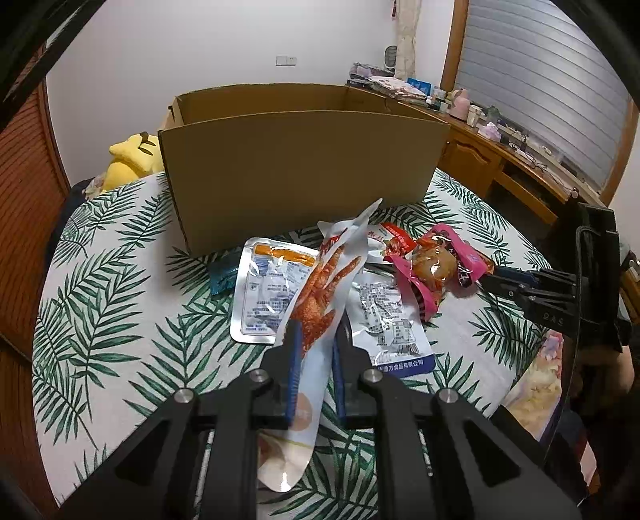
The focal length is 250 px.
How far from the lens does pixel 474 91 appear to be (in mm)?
1219

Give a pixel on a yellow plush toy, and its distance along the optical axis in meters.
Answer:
(132, 160), 0.585 meters

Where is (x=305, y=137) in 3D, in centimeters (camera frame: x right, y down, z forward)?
(-1.0, -10.0, 17.3)

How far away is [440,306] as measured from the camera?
0.203 meters

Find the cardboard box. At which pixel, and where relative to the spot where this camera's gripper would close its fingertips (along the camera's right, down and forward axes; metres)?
[296, 168], offset (-0.018, -0.116, 0.063)

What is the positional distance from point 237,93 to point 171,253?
0.267 m

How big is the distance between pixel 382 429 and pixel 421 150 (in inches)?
10.98

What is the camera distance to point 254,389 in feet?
0.227

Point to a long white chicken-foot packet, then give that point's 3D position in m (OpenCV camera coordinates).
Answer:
(320,296), at (0.001, 0.015, 0.124)

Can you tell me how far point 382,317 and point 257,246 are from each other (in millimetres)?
111

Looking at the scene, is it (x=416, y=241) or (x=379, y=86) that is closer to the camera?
(x=416, y=241)

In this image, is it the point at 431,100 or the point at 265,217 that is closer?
the point at 265,217

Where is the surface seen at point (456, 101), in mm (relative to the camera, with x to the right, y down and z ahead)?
(953, -1139, 1214)

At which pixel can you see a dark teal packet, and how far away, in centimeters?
[222,276], 19.0 centimeters

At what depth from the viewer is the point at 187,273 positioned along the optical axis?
0.199 m

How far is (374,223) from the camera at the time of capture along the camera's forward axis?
0.273 metres

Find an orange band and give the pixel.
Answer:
[285, 255]

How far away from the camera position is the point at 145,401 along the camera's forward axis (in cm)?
11.8

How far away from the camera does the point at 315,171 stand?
204mm

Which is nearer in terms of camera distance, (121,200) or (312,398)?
(312,398)

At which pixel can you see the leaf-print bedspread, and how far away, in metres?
[120,280], 0.180 metres

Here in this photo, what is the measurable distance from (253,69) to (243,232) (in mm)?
1939

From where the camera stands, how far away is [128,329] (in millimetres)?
151
